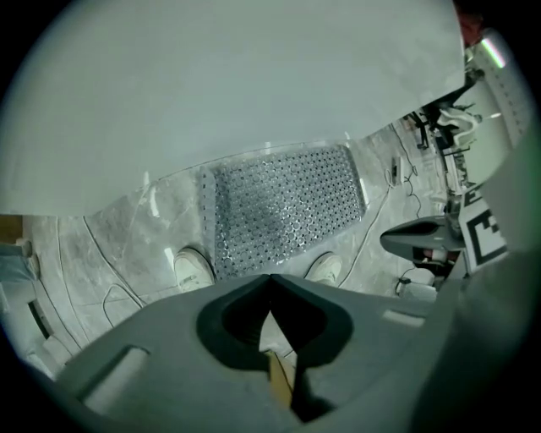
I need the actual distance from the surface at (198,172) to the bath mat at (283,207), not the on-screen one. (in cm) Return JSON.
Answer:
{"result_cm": 30.5}
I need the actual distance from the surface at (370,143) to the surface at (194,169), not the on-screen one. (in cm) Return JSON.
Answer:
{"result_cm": 91.8}
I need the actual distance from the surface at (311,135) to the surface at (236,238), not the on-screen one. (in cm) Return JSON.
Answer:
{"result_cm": 45.5}
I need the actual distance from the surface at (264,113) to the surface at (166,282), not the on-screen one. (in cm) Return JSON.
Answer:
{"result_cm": 57.6}
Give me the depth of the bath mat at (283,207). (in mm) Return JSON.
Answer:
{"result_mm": 430}
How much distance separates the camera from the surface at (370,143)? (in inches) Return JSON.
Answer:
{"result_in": 23.3}
